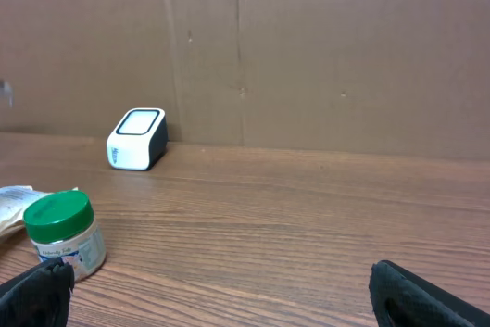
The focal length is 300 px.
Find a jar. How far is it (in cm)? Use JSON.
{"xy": [61, 225], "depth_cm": 29.9}
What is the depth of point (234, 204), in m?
0.455
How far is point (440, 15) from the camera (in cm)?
45.9
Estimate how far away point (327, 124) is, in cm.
58.4
